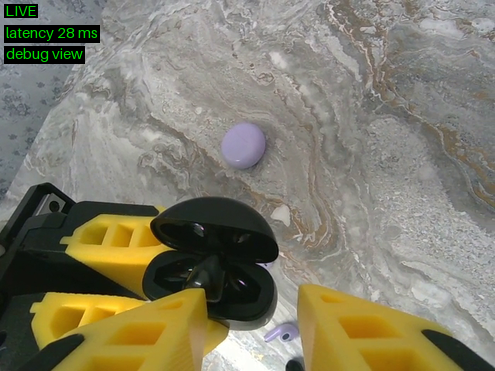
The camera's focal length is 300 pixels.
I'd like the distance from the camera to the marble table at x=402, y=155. around 25.4cm
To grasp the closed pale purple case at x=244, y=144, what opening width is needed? around 4.9cm
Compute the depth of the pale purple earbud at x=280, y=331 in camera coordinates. around 25.9cm
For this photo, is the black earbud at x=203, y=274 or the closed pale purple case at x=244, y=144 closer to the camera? the black earbud
